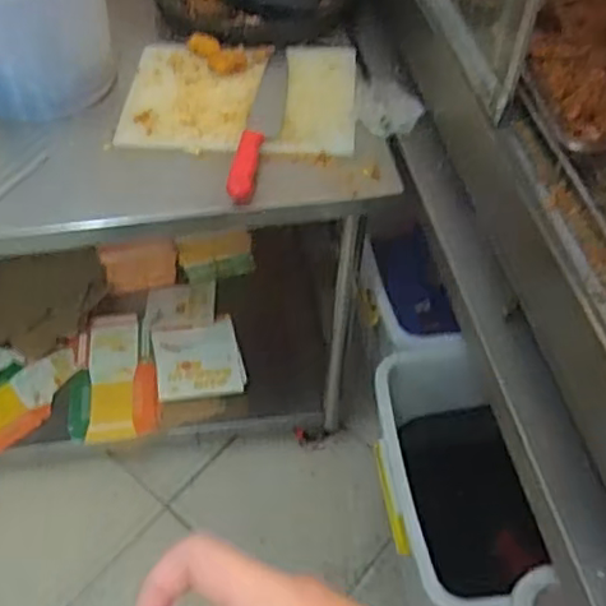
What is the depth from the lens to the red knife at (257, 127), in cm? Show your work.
Edges: (286, 53), (234, 203)
Real span parallel to the image plane ≈ 23.1 cm
Span in pixels = sqrt((286 - 234)^2 + (203 - 53)^2) = 159 px
Focal length ≈ 740 px
Distance = focal length * real span / span in pixels = 740 * 23.1 / 159 = 107.5 cm
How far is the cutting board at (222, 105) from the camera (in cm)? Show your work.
Edges: (127, 96), (356, 101)
Real span parallel to the image plane ≈ 34.8 cm
Span in pixels = sqrt((356 - 127)^2 + (101 - 96)^2) = 229 px
Distance = focal length * real span / span in pixels = 740 * 34.8 / 229 = 112.5 cm
